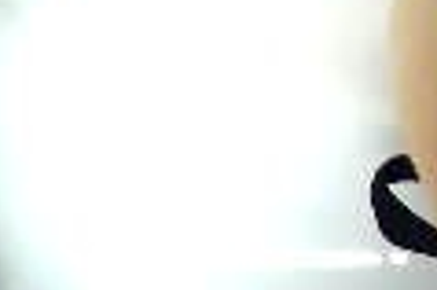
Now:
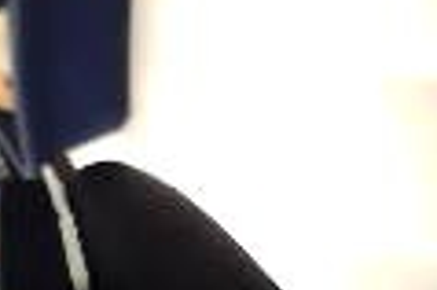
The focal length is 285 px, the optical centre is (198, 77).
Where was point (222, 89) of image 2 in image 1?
[34, 279]
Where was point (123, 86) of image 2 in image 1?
out of view
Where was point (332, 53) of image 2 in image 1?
[97, 279]
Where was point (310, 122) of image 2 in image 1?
out of view
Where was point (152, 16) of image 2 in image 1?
out of view
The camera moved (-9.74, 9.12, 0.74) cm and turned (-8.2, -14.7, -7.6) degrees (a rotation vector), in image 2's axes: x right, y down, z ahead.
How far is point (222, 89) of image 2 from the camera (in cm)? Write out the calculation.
Same point in image 1: (34, 279)
Lens distortion: too large to triangulate
Depth by eye ≈ 18.3 cm
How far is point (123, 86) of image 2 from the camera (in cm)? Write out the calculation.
Same point in image 1: out of view, so can't triangulate
Depth by eye ≈ 23.5 cm
